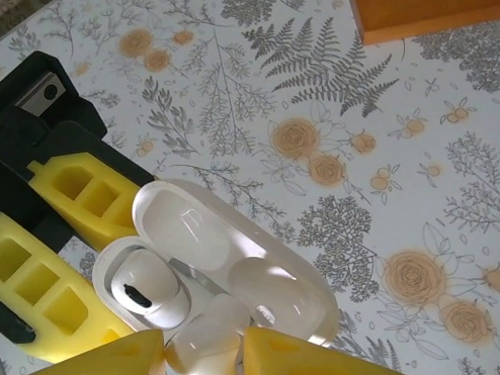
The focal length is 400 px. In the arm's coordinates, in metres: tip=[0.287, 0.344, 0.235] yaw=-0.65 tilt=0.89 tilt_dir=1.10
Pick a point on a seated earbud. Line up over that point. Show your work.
Seated earbud: pixel (141, 288)
Spot straight below the gripper: (204, 347)
Offset right in the image ≈ -0.015 m
Offset up in the image ≈ 0.013 m
Image right, in the arm's axes = (cos(yaw), sin(yaw)) = (cos(-0.65), sin(-0.65)) = (0.796, -0.605)
Image up, in the arm's axes = (-sin(yaw), cos(yaw)) = (0.605, 0.796)
Move = offset right × image right + offset up × image up = -0.015 × (0.796, -0.605) + 0.013 × (0.605, 0.796) = (-0.004, 0.019) m
New position = tip + move = (0.287, 0.344) + (-0.004, 0.019) = (0.283, 0.363) m
Length of the move = √((-0.004)² + 0.019²) = 0.019 m
Lined up already (within 0.02 m)? 0.019 < 0.02, so yes
